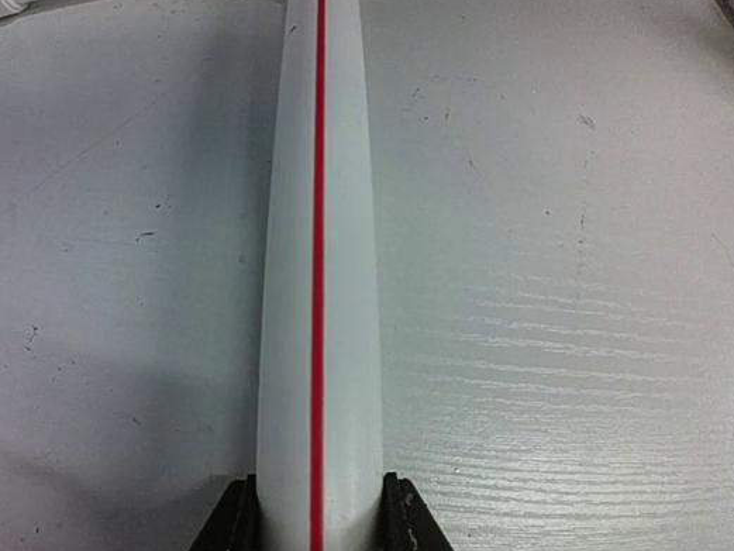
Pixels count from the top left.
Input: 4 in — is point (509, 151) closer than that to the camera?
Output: No.
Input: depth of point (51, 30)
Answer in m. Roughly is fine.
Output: 0.17 m.
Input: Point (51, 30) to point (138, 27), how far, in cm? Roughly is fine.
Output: 5 cm.
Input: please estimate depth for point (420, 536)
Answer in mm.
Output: 68 mm.
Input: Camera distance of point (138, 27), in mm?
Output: 167 mm.
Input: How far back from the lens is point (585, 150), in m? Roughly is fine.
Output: 0.15 m.
